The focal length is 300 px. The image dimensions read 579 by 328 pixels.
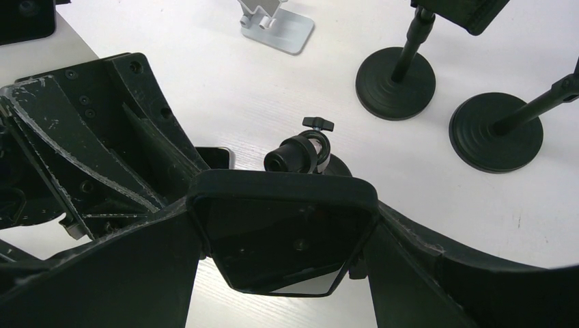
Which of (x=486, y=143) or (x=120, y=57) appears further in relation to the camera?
(x=486, y=143)

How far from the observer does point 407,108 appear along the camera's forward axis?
414 millimetres

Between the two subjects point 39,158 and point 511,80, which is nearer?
point 39,158

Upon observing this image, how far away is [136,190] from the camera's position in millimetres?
152

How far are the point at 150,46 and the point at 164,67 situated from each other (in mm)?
53

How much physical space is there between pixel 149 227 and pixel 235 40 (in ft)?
1.496

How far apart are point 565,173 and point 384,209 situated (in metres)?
0.420

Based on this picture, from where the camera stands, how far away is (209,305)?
405mm

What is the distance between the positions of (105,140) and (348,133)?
0.325 metres

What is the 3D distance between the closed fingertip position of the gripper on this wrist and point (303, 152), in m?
0.047

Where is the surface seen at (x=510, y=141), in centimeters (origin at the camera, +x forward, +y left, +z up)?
(38.3, -29.3, 2.7)

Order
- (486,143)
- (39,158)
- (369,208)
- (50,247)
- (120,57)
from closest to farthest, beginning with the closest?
1. (369,208)
2. (39,158)
3. (120,57)
4. (486,143)
5. (50,247)

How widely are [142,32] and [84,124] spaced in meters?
0.448

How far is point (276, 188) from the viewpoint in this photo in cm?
10.4

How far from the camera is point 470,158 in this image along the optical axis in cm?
39.0

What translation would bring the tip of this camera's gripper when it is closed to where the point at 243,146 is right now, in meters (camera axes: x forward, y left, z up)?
(0.298, 0.064, 0.043)

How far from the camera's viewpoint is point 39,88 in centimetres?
14.2

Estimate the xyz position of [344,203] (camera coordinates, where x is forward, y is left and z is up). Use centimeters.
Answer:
(10.4, -2.0, -1.5)

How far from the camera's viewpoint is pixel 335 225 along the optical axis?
11.3 centimetres

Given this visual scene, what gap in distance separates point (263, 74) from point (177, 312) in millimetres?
412

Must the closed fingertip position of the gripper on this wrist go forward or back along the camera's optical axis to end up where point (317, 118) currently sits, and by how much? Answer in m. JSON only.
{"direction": "forward", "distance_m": 0.071}

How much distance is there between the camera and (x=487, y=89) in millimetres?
417

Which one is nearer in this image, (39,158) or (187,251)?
(187,251)

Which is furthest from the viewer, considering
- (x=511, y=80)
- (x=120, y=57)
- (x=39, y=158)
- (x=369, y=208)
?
(x=511, y=80)

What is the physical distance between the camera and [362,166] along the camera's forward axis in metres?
0.418

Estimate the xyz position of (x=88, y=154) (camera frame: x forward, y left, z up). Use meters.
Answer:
(0.147, 0.100, 0.004)

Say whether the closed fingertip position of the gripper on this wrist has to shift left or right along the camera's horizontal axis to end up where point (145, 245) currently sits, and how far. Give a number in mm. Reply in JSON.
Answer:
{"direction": "left", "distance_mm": 37}
